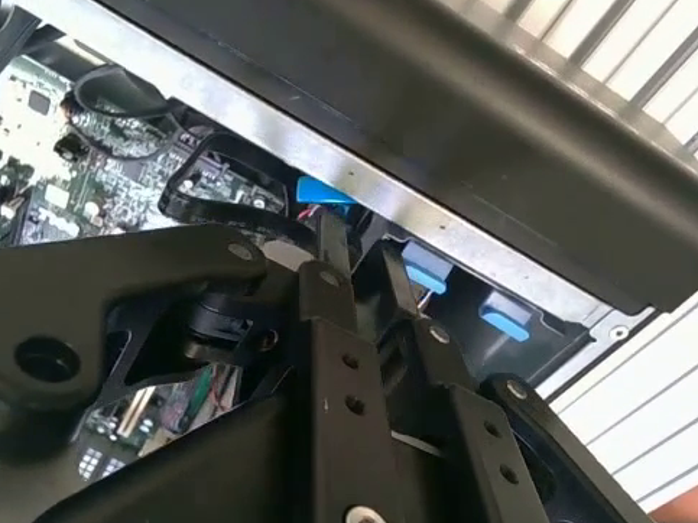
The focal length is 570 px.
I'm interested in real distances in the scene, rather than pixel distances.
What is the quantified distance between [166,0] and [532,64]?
86mm

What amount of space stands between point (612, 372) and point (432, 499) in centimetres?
35.7

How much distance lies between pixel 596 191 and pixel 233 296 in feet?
0.31

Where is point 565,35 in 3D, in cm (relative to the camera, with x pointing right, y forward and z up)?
(10.5, 27.9, 10.9)

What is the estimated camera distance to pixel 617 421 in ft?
1.37

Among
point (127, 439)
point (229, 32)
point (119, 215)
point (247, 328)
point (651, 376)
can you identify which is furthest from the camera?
point (127, 439)

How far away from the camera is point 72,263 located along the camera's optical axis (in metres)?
0.08

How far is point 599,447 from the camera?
1.424ft

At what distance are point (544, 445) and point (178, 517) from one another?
0.07 m

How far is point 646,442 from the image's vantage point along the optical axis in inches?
16.82

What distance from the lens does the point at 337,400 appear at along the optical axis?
8.0 cm

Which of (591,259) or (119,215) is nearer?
(591,259)

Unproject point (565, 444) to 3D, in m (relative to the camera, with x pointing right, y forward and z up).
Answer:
(0.040, 0.104, -0.033)

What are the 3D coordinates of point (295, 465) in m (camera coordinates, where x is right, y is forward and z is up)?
(-0.007, 0.074, -0.027)

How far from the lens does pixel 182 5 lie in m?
0.13

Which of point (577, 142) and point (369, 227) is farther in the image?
point (369, 227)

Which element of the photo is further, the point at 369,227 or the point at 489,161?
the point at 369,227

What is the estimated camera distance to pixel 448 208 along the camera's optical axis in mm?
149

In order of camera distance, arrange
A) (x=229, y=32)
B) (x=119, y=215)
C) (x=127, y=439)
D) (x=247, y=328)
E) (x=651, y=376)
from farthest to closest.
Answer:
(x=127, y=439) > (x=651, y=376) > (x=119, y=215) > (x=229, y=32) > (x=247, y=328)

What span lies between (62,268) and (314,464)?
45 millimetres

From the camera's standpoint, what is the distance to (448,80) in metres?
0.13

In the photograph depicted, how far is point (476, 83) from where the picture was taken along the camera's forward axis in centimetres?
13.4
